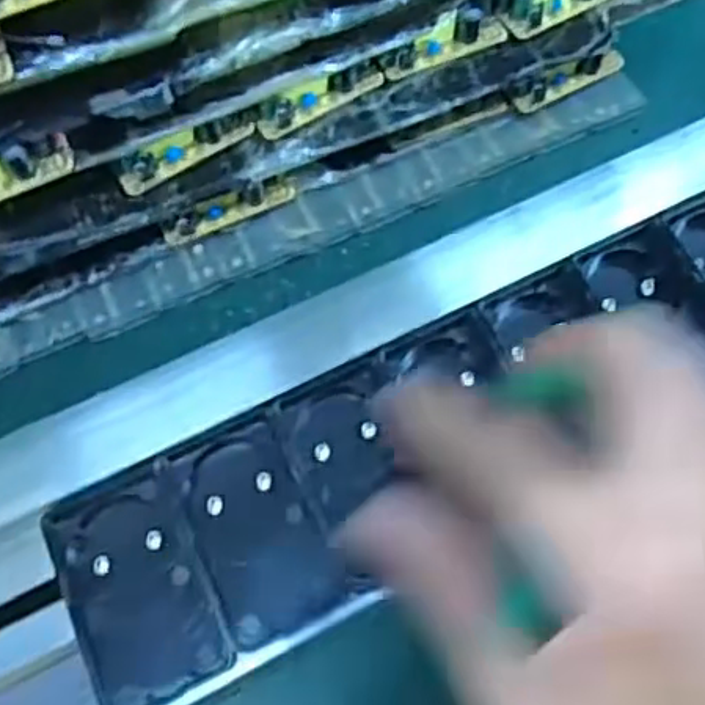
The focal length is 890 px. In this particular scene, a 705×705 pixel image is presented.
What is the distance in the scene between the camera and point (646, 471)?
221 millimetres

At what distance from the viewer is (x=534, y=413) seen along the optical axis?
0.235m

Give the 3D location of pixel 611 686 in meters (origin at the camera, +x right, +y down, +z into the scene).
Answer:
(0.060, 0.076, 0.218)

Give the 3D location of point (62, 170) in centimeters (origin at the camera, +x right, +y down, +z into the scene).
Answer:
(-11.9, -7.5, 36.0)

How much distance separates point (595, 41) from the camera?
1.377ft

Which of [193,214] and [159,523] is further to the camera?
[193,214]

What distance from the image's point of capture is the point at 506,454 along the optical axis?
0.772ft

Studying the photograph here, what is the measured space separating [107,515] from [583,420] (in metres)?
0.177

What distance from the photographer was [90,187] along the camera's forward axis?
391 mm

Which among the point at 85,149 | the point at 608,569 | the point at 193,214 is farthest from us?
the point at 193,214

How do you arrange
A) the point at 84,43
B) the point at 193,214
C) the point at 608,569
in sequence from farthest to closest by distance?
the point at 193,214
the point at 84,43
the point at 608,569

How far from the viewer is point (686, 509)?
21.6cm

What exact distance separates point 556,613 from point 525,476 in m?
0.033

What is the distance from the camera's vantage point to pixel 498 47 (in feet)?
1.376

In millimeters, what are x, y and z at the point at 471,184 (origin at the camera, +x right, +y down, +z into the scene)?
(59, -84, 437)

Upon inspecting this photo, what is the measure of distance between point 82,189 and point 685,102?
31.1 centimetres

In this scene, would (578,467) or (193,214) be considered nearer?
(578,467)

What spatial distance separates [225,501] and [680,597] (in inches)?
6.71

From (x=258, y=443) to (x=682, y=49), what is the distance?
1.076 ft

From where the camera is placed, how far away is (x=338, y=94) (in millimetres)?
403

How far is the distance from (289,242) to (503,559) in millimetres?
222

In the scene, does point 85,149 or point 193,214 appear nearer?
point 85,149

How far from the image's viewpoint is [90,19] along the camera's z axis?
318 mm
